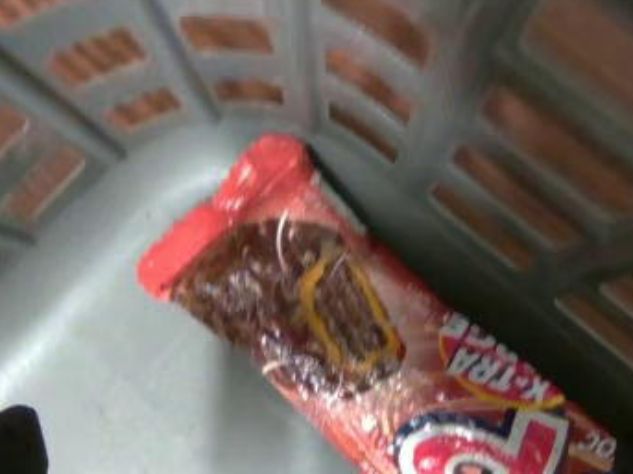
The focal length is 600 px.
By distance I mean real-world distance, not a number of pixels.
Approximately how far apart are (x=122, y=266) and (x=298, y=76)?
0.225 feet

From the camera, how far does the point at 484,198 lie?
0.379 ft

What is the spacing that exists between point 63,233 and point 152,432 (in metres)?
0.05

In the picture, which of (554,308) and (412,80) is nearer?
(412,80)

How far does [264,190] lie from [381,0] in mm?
65

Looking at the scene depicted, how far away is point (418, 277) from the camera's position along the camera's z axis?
0.456ft

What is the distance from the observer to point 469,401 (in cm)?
12.6

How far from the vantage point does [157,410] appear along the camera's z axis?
149mm

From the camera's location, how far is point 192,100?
0.459 feet

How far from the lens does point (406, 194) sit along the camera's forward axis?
0.457 ft

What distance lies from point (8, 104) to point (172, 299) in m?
0.06

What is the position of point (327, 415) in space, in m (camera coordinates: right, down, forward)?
(0.003, 0.040, 0.135)

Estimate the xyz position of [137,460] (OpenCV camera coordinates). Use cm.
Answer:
(-4.4, 5.5, 14.8)

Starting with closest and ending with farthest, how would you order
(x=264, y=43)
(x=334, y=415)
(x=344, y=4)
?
(x=344, y=4)
(x=264, y=43)
(x=334, y=415)

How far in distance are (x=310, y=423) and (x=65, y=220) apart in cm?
7.7

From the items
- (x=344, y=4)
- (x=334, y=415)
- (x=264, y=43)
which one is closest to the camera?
(x=344, y=4)

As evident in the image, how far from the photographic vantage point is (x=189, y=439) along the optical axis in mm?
148

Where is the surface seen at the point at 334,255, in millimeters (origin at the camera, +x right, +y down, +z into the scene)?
(4, 4, 134)

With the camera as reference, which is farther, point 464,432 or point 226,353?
point 226,353

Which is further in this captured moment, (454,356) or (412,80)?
(454,356)

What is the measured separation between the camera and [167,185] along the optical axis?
15.2 centimetres

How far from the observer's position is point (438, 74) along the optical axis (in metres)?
0.09
